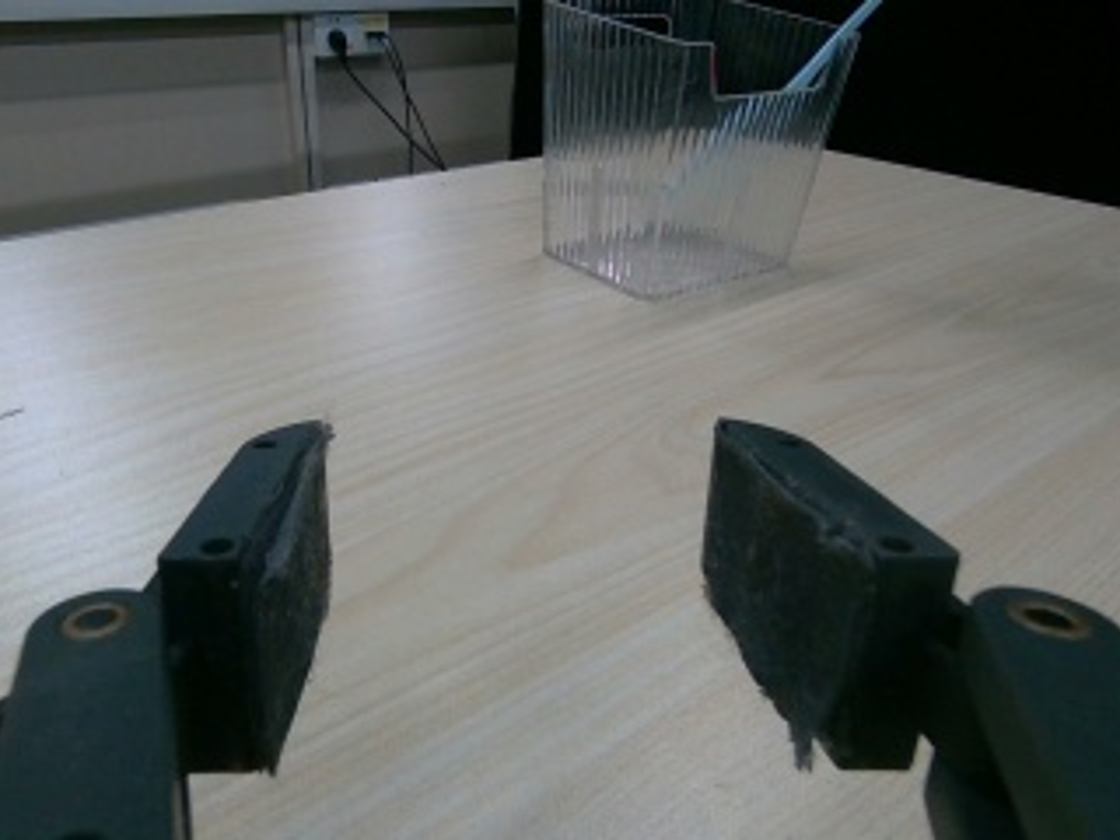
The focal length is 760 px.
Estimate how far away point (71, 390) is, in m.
0.262
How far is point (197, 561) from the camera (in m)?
0.070
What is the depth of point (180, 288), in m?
0.342
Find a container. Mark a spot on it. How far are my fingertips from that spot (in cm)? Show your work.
Where the fingertips would meet: at (522, 470), depth ≈ 11.4 cm
Container: at (687, 148), depth ≈ 29.9 cm
Forward = object depth - fingertip depth = 29.9 - 11.4 = 18.5 cm
Right of the fingertips ≈ 8.1 cm
Down from the fingertips ≈ -11.5 cm
Total distance = sqrt(forward^2 + right^2 + down^2) = sqrt(18.5^2 + 8.1^2 + (-11.5)^2) = 23.2 cm
